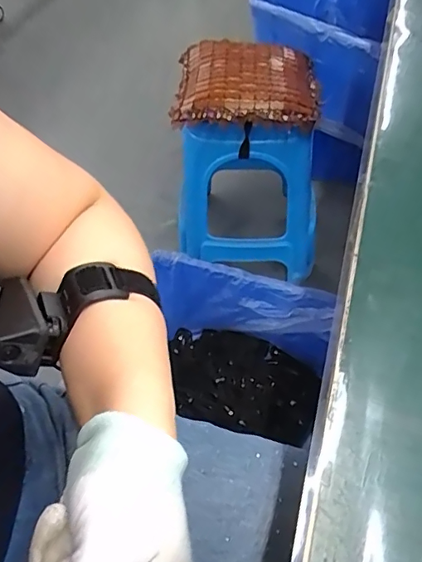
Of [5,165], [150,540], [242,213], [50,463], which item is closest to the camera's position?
[150,540]

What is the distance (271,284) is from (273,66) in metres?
0.44

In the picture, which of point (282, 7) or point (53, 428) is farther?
point (282, 7)

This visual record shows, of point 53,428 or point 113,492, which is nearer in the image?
point 113,492

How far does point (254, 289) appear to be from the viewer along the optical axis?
3.370 ft

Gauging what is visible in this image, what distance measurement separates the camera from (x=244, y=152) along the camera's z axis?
103.9 cm

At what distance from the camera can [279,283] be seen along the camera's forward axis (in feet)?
3.30

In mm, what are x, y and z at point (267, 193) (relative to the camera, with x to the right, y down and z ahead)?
(167, -256, 1465)

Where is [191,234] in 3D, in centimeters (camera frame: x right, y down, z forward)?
(-4.7, -11.3, 122.7)

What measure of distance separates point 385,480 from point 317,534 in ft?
0.17

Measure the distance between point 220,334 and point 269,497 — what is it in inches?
26.64

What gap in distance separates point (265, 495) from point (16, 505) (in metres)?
0.22

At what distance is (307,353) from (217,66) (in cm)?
62.6

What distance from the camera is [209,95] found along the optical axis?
971 mm

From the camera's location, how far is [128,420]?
0.23 meters

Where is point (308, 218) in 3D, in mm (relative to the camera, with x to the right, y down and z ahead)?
(248, -159, 1264)

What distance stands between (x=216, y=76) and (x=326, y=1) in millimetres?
584

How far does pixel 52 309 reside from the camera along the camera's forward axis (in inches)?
11.79

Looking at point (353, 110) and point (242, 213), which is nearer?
point (353, 110)

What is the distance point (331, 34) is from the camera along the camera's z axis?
1.06 metres

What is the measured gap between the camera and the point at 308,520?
0.27m

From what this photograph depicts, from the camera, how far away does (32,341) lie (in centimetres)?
27.5

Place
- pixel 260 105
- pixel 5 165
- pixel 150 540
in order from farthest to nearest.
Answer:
pixel 260 105 → pixel 5 165 → pixel 150 540
